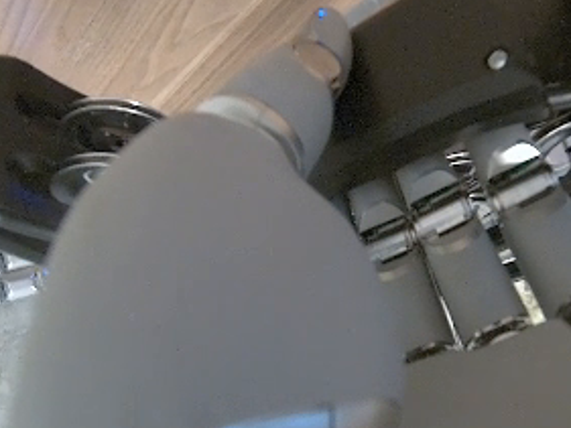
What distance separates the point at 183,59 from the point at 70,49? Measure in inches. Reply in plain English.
The point at 183,59 and the point at 70,49 sit about 3.0 inches from each other.

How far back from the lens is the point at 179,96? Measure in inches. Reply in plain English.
The point at 179,96 lies at roughly 16.9 inches from the camera.

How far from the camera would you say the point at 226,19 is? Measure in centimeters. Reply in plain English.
In this image, the depth of the point at 226,19 is roughly 34.5 centimeters.

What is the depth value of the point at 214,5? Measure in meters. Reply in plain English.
Measured from the camera, the point at 214,5 is 0.330 meters away.

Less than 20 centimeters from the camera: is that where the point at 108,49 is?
nope

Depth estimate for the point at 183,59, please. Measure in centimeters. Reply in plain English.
In camera coordinates, the point at 183,59 has a depth of 38.1 centimeters.

